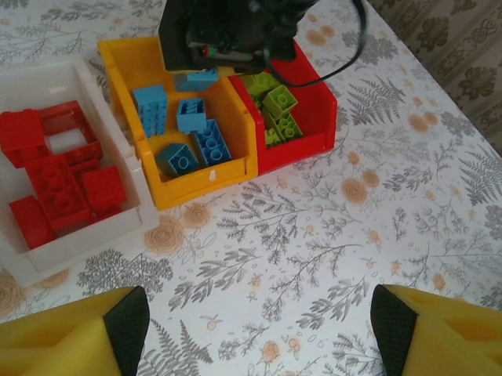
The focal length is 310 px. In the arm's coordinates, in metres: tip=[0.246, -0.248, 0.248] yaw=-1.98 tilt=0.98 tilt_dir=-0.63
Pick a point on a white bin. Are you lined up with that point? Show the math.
White bin: at (125, 168)
Spot straight below the gripper: (184, 334)
Offset right in the image ≈ -0.071 m
Offset up in the image ≈ 0.132 m
Image right, in the arm's axes = (cos(yaw), sin(yaw)) = (cos(-1.98), sin(-1.98)) = (-0.398, -0.917)
Image up, in the arm's axes = (-sin(yaw), cos(yaw)) = (0.917, -0.398)
Move = offset right * image right + offset up * image up = -0.071 * (-0.398, -0.917) + 0.132 * (0.917, -0.398) = (0.149, 0.013) m
Goal = tip + move = (0.246, -0.248) + (0.149, 0.013) = (0.395, -0.235) m
Distance to move = sqrt(0.149^2 + 0.013^2) = 0.150 m
Lined up (within 0.02 m)? 0.150 >= 0.02, so no
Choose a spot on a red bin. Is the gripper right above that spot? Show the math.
Red bin: at (314, 117)
Spot straight below the gripper: (184, 334)
Offset right in the image ≈ 0.140 m
Offset up in the image ≈ 0.259 m
Image right, in the arm's axes = (cos(yaw), sin(yaw)) = (cos(-1.98), sin(-1.98)) = (-0.398, -0.917)
Image up, in the arm's axes = (-sin(yaw), cos(yaw)) = (0.917, -0.398)
Move = offset right * image right + offset up * image up = 0.140 * (-0.398, -0.917) + 0.259 * (0.917, -0.398) = (0.182, -0.231) m
Goal = tip + move = (0.246, -0.248) + (0.182, -0.231) = (0.428, -0.479) m
Distance to move = sqrt(0.182^2 + (-0.231)^2) = 0.294 m
Lined up (within 0.02 m)? 0.294 >= 0.02, so no
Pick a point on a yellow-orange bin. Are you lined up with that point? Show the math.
Yellow-orange bin: at (129, 66)
Spot straight below the gripper: (184, 334)
Offset right in the image ≈ -0.091 m
Offset up in the image ≈ 0.269 m
Image right, in the arm's axes = (cos(yaw), sin(yaw)) = (cos(-1.98), sin(-1.98)) = (-0.398, -0.917)
Image up, in the arm's axes = (-sin(yaw), cos(yaw)) = (0.917, -0.398)
Move = offset right * image right + offset up * image up = -0.091 * (-0.398, -0.917) + 0.269 * (0.917, -0.398) = (0.283, -0.024) m
Goal = tip + move = (0.246, -0.248) + (0.283, -0.024) = (0.529, -0.272) m
Distance to move = sqrt(0.283^2 + (-0.024)^2) = 0.284 m
Lined up (within 0.02 m)? 0.284 >= 0.02, so no
